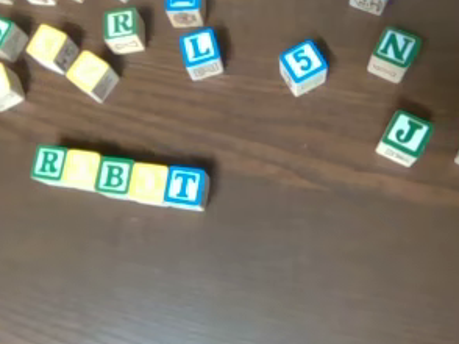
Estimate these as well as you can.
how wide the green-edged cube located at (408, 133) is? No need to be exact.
31 millimeters.
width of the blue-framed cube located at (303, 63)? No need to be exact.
36 millimeters.
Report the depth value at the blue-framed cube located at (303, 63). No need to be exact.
414 millimeters.
